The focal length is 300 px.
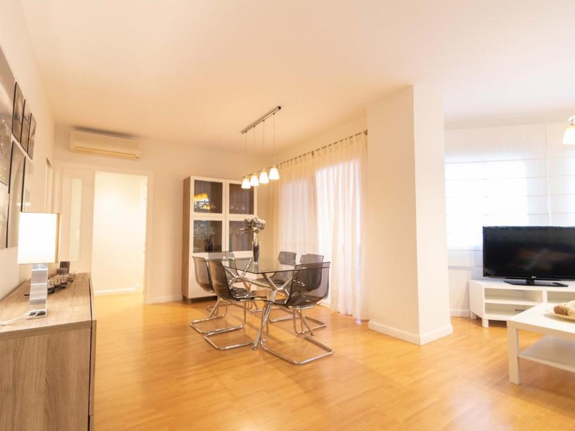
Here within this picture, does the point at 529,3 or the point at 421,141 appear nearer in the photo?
the point at 529,3

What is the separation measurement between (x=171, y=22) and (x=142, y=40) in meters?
0.38

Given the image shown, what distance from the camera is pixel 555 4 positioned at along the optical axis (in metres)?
2.03

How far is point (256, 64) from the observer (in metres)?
2.72

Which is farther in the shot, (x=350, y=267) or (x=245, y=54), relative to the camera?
(x=350, y=267)

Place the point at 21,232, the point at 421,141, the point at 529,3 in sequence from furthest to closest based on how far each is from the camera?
1. the point at 421,141
2. the point at 529,3
3. the point at 21,232

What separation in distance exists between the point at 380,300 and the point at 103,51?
3647 mm

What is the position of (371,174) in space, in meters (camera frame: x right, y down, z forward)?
(1.00, -0.49, 3.56)

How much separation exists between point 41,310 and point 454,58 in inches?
137

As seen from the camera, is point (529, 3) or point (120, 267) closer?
point (529, 3)

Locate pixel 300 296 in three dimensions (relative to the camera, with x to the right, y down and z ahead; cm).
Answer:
(12, 76, 279)

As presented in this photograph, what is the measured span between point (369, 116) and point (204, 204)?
2.94 m

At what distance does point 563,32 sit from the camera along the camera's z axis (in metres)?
2.32

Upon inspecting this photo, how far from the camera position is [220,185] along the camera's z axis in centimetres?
513

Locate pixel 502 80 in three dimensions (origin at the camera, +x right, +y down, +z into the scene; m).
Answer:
(2.21, -1.39, 3.08)

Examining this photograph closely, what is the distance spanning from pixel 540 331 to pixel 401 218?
1449 mm

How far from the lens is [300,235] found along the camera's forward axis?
4.93 m

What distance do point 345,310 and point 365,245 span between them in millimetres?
974

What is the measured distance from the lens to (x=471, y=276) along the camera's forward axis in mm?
4061

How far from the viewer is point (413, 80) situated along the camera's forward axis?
3.04m

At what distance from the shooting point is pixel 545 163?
154 inches

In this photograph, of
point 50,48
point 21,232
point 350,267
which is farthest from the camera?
point 350,267

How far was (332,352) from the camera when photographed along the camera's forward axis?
9.12ft
